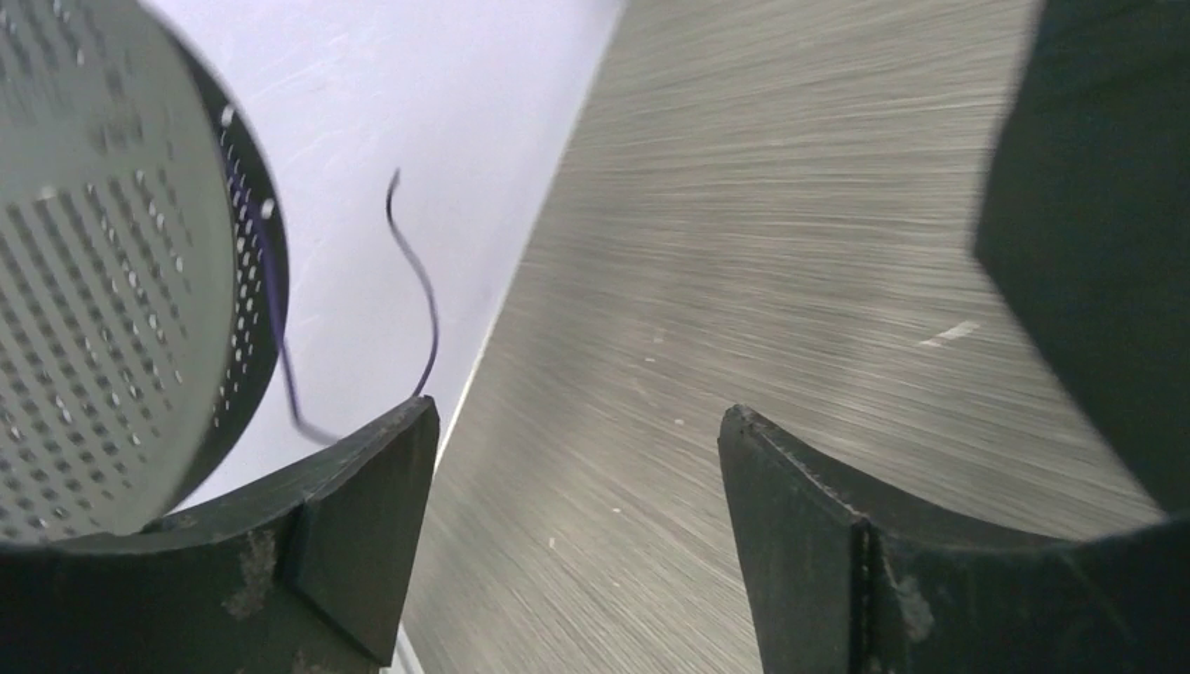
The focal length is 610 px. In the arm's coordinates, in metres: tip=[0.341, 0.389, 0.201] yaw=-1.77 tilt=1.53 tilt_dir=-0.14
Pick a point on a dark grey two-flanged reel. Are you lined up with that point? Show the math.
Dark grey two-flanged reel: at (138, 351)
Where the gripper would land if lowered vertically: (920, 561)
Error right in the image ≈ -0.040 m
Error up in the image ≈ 0.001 m
Image right, in the arm's axes = (cos(yaw), sin(yaw)) = (cos(-1.77), sin(-1.77)) = (-0.198, -0.980)
Image up, in the arm's axes = (-sin(yaw), cos(yaw)) = (0.980, -0.198)
Move = error right * image right + error up * image up = -0.040 * (-0.198, -0.980) + 0.001 * (0.980, -0.198) = (0.009, 0.039) m
Target = tip + move = (0.341, 0.389) + (0.009, 0.039) = (0.350, 0.428) m
Length of the move = sqrt(0.009^2 + 0.039^2) = 0.040 m
Lined up (within 0.02 m)? 0.040 >= 0.02, so no
